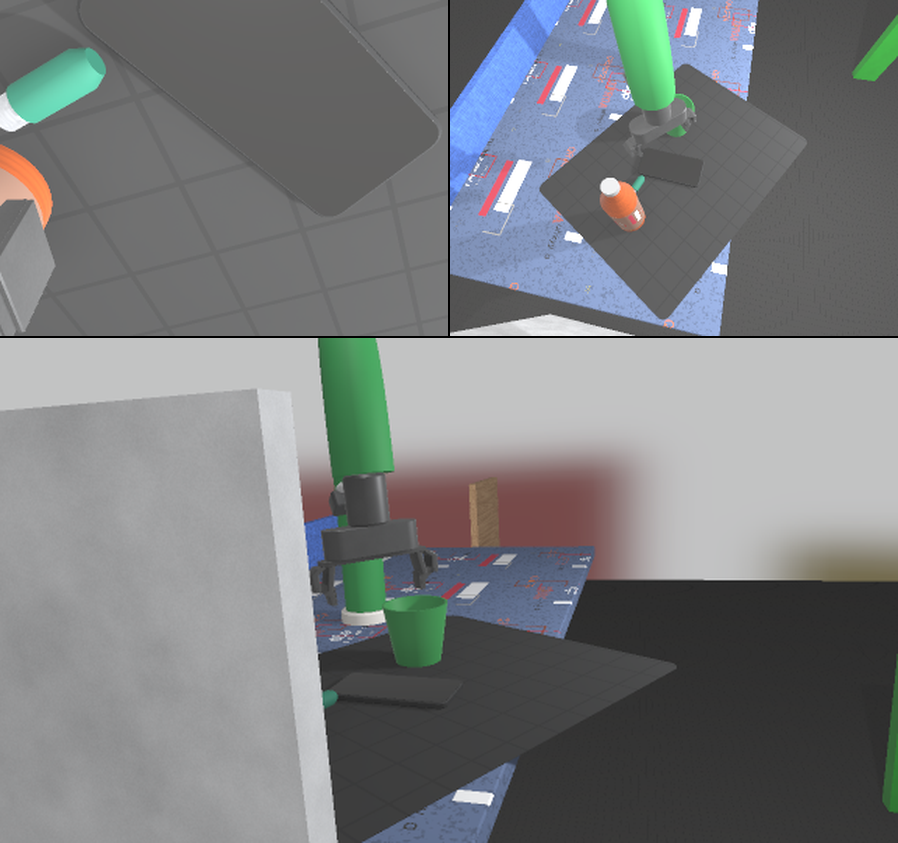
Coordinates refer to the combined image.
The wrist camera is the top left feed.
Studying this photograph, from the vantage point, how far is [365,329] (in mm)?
334

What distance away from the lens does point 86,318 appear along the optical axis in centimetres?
33.2

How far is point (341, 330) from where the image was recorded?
13.20 inches

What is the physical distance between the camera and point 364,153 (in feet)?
0.81

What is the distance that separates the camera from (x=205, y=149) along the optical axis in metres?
0.26

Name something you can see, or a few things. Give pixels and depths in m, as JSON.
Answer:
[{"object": "plug", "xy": [47, 89], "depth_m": 0.223}]

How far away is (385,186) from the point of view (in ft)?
0.88
